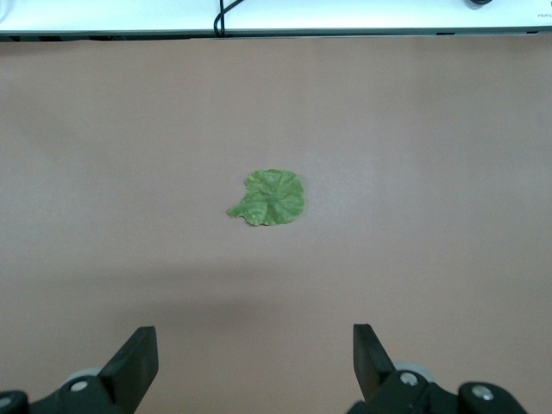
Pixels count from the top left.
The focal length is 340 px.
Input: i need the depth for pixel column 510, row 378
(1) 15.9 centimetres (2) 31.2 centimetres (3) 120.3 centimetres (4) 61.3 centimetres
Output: 4
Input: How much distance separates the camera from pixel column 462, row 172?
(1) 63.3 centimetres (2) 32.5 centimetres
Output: 1
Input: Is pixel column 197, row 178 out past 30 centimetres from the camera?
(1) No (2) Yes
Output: 2
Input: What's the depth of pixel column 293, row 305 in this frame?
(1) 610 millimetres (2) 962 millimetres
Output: 1
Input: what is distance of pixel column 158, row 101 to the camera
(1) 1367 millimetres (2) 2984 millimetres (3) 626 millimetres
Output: 3
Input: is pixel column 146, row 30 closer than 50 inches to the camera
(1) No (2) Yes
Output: 2
